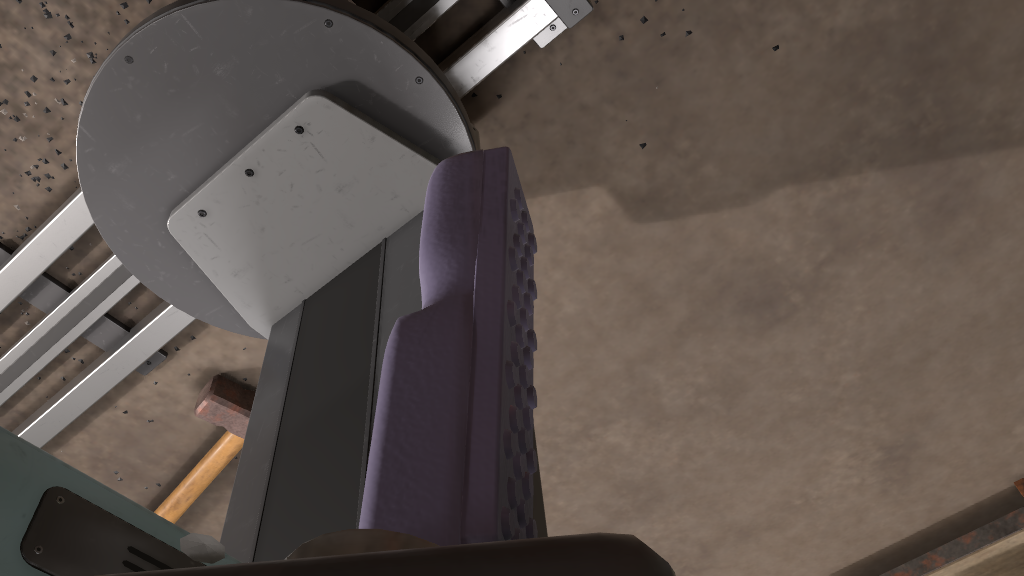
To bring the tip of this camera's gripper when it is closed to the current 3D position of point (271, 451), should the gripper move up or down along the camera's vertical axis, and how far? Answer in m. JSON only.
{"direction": "down", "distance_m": 0.172}

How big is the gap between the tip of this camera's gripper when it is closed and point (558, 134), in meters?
1.123

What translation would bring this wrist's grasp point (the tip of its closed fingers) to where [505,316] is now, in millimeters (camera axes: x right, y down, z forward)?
(-3, 17, -24)

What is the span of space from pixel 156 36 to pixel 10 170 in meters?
0.493

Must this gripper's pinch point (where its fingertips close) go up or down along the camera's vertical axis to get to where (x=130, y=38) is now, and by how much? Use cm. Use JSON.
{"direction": "up", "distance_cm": 23.0}

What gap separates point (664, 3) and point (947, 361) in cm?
86.7

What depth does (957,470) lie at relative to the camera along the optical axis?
1.720 m

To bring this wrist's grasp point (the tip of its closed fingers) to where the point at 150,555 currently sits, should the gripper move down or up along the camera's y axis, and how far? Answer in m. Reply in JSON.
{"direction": "down", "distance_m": 0.144}

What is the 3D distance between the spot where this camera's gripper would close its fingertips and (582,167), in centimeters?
115.2

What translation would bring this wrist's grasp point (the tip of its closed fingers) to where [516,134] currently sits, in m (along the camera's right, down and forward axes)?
(0.004, -0.201, 1.098)

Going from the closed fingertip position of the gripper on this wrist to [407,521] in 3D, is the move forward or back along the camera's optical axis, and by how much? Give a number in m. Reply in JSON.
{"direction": "back", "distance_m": 0.040}

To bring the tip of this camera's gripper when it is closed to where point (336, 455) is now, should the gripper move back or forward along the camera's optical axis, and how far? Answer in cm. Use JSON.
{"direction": "forward", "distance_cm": 63.9}

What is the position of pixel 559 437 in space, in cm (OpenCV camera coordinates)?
(8.7, 27.3, 158.5)

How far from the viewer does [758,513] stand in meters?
1.757

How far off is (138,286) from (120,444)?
35.6cm

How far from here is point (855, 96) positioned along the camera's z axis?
47.95 inches

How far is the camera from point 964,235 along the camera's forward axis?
137.6 cm

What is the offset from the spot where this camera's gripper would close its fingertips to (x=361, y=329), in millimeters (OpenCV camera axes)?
(-155, 56, 764)

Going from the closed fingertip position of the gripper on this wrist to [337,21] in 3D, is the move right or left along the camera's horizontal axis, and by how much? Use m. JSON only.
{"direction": "left", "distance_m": 0.173}

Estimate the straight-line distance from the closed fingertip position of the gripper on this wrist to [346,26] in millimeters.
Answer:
796
